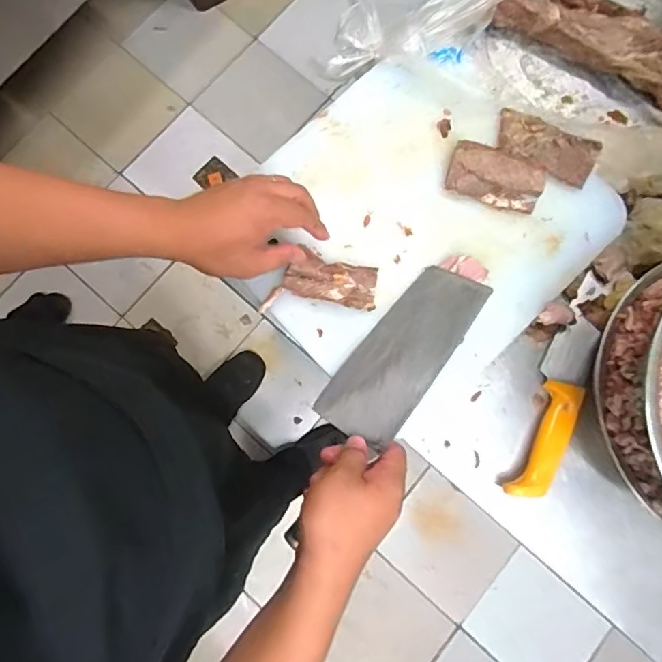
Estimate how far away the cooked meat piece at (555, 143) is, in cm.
59.6
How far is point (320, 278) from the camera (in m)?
0.562
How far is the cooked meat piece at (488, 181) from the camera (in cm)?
58.5
